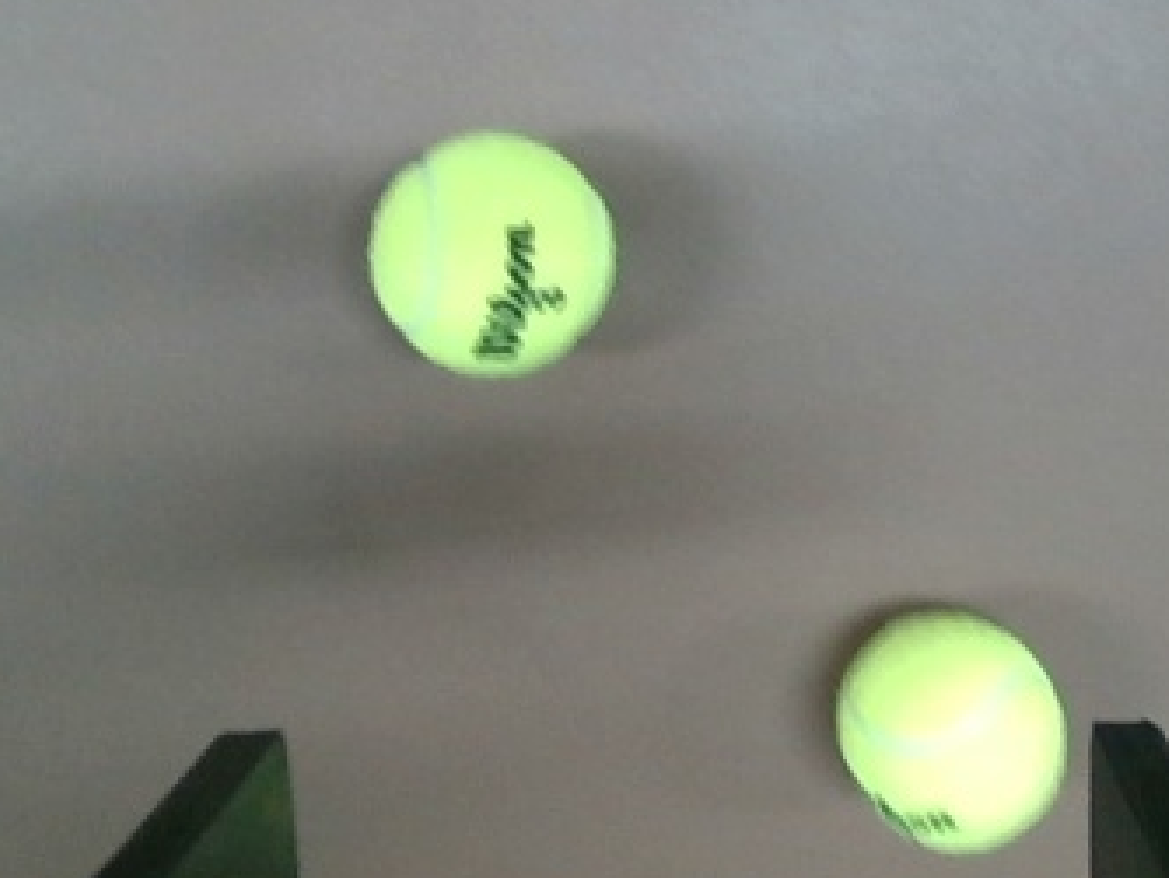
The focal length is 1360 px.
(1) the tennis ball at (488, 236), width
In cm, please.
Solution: approximately 6.7 cm
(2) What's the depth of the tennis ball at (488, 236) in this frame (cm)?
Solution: approximately 36.4 cm
